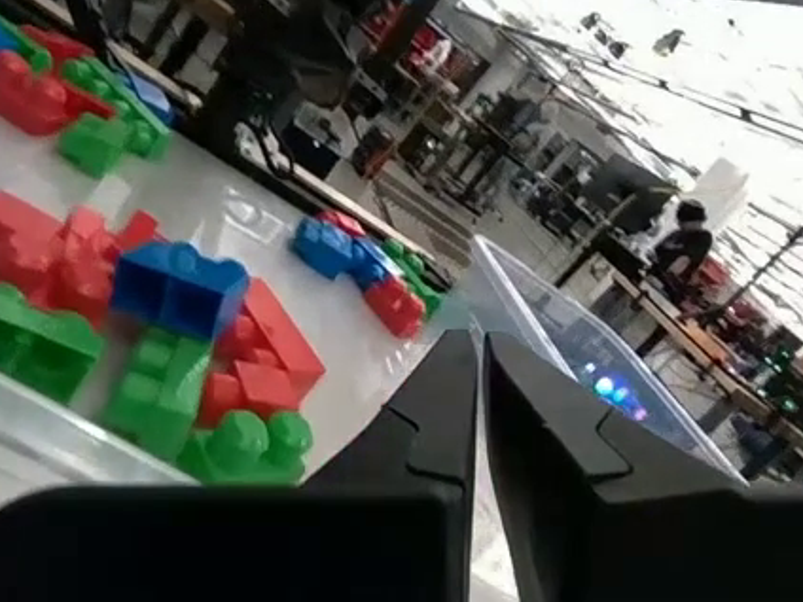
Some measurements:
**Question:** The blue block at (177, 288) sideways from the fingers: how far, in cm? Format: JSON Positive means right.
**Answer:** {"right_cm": -13.2}

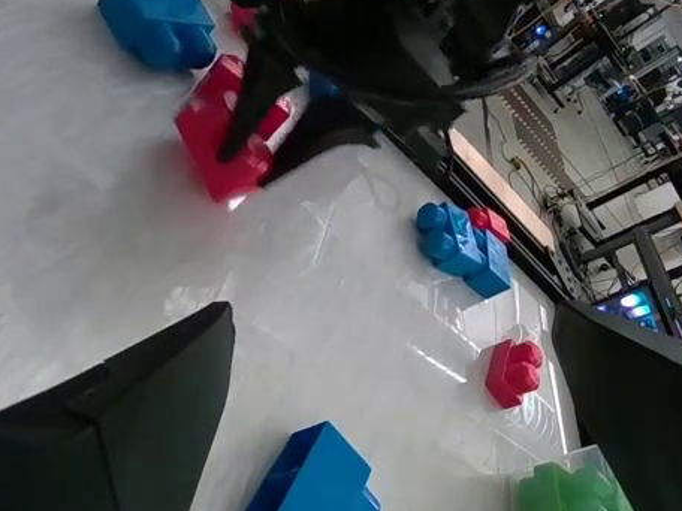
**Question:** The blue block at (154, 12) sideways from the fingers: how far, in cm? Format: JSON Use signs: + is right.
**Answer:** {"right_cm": -13.5}

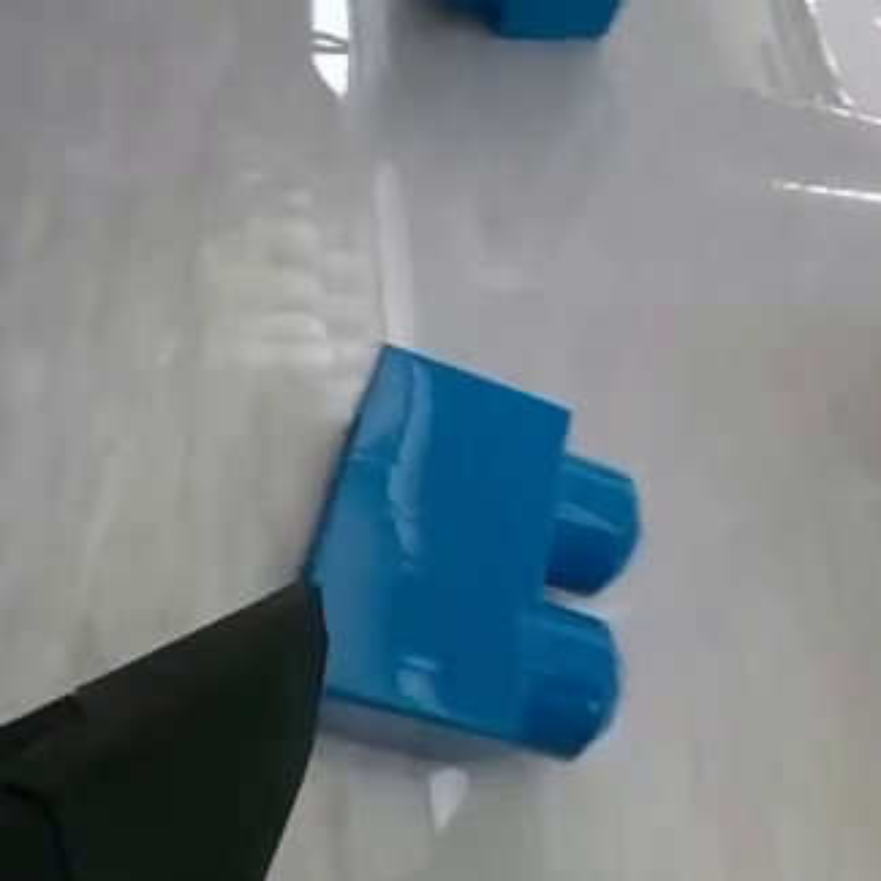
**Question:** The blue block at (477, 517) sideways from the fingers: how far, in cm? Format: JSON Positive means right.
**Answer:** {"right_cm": -2.5}

